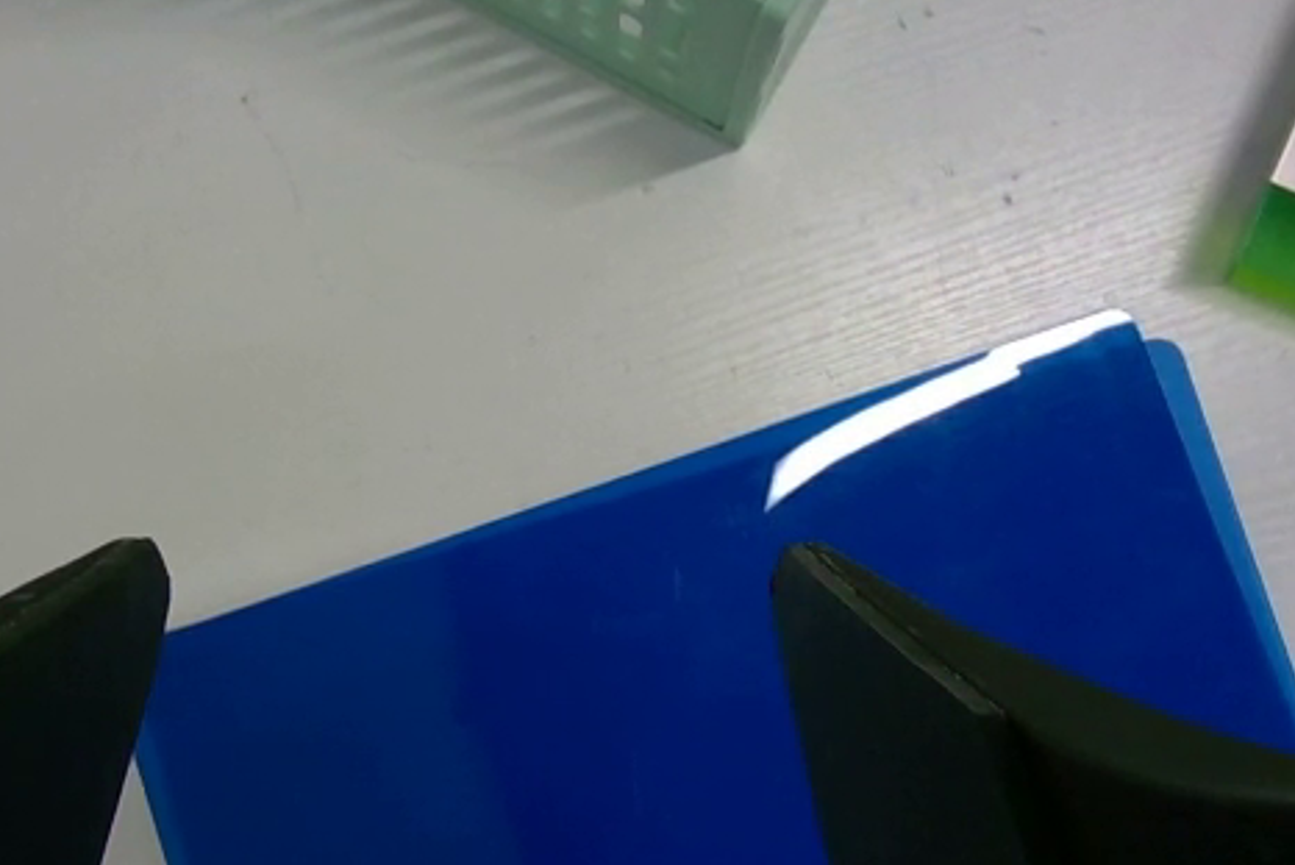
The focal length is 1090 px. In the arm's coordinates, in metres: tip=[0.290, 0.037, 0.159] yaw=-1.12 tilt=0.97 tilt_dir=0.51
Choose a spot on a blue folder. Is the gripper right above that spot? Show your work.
Blue folder: at (479, 791)
Spot straight below the gripper: (542, 548)
Error right in the image: about -0.019 m
Error up in the image: about -0.069 m
Image right, in the arm's axes = (cos(yaw), sin(yaw)) = (cos(-1.12), sin(-1.12)) = (0.436, -0.900)
Image up, in the arm's axes = (-sin(yaw), cos(yaw)) = (0.900, 0.436)
Move = error right * image right + error up * image up = -0.019 * (0.436, -0.900) + (-0.069) * (0.900, 0.436) = (-0.070, -0.013) m
New position = tip + move = (0.290, 0.037) + (-0.070, -0.013) = (0.220, 0.024) m
Distance to move = sqrt((-0.070)^2 + (-0.013)^2) = 0.071 m
Lined up (within 0.02 m)? 0.071 >= 0.02, so no
